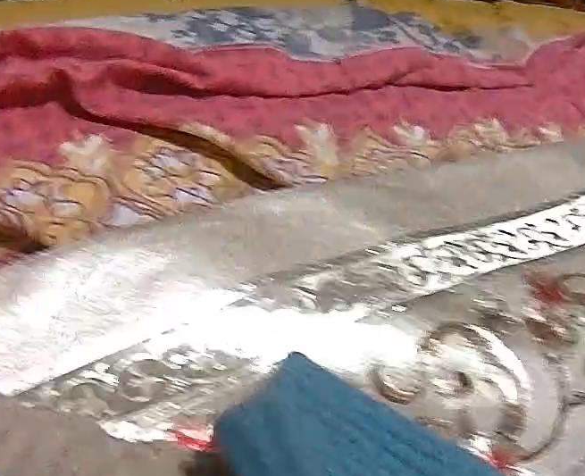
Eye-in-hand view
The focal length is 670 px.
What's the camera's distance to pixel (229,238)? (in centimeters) It's about 25.0 cm away.
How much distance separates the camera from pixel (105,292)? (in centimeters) It's 21.6 cm away.
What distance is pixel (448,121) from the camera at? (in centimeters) The camera is 37.1 cm from pixel (448,121).
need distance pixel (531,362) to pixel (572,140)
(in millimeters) It comes to 209 mm.
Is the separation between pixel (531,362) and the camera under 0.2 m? no
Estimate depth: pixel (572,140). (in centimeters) About 40.3 cm.
